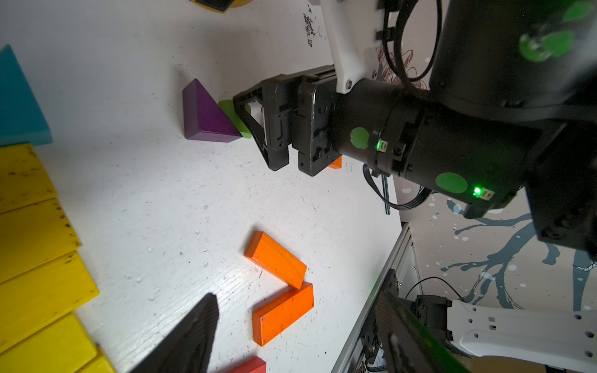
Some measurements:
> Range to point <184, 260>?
~0.178 m
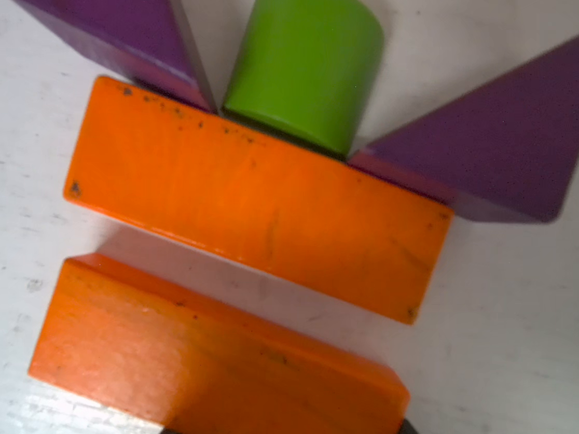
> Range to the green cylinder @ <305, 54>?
~0.081 m
